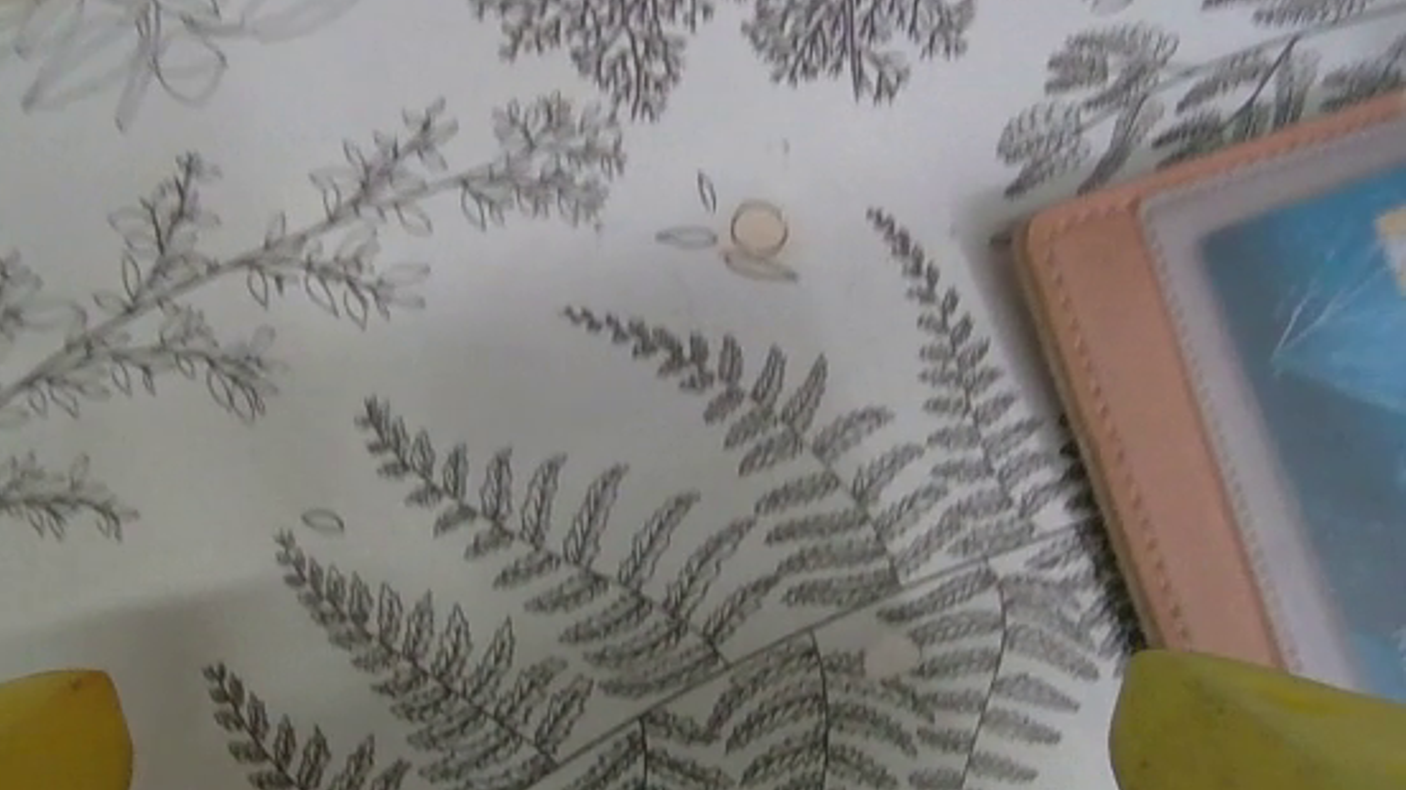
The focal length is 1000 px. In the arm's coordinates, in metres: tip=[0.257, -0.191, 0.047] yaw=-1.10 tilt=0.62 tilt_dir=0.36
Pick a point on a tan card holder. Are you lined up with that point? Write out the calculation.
Tan card holder: pixel (1086, 256)
Going straight down, the gripper lands at: (596, 660)
Gap right in the image ≈ 0.063 m
Gap up in the image ≈ 0.050 m
Image right, in the arm's axes = (cos(yaw), sin(yaw)) = (cos(-1.10), sin(-1.10)) = (0.454, -0.891)
Image up, in the arm's axes = (-sin(yaw), cos(yaw)) = (0.891, 0.454)
Move = gap right × image right + gap up × image up = 0.063 × (0.454, -0.891) + 0.050 × (0.891, 0.454) = (0.073, -0.033) m
Goal = tip + move = (0.257, -0.191) + (0.073, -0.033) = (0.330, -0.224) m
Distance to move = √(0.073² + (-0.033)²) = 0.080 m
Lined up (within 0.02 m)? 0.080 ≥ 0.02, so no
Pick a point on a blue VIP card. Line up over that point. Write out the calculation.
Blue VIP card: pixel (1307, 276)
Going straight down, the gripper lands at: (596, 660)
Gap right in the image ≈ 0.092 m
Gap up in the image ≈ 0.048 m
Image right, in the arm's axes = (cos(yaw), sin(yaw)) = (cos(-1.10), sin(-1.10)) = (0.454, -0.891)
Image up, in the arm's axes = (-sin(yaw), cos(yaw)) = (0.891, 0.454)
Move = gap right × image right + gap up × image up = 0.092 × (0.454, -0.891) + 0.048 × (0.891, 0.454) = (0.085, -0.060) m
Goal = tip + move = (0.257, -0.191) + (0.085, -0.060) = (0.342, -0.251) m
Distance to move = √(0.085² + (-0.060)²) = 0.104 m
Lined up before the move (within 0.02 m)? 0.104 ≥ 0.02, so no
